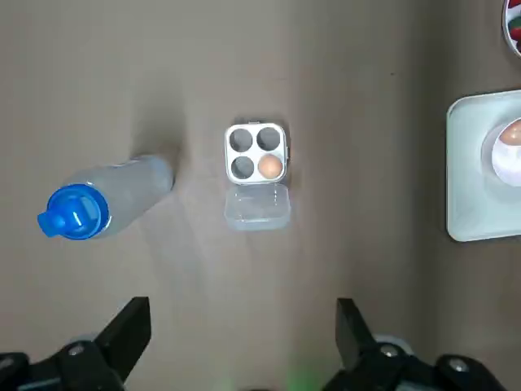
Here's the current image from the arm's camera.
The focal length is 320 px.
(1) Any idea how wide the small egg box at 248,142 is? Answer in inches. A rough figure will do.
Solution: Around 4in across.
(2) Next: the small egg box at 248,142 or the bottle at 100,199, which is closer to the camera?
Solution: The bottle.
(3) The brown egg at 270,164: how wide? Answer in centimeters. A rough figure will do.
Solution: 4cm
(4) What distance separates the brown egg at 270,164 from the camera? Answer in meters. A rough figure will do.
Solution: I'd say 0.52m.
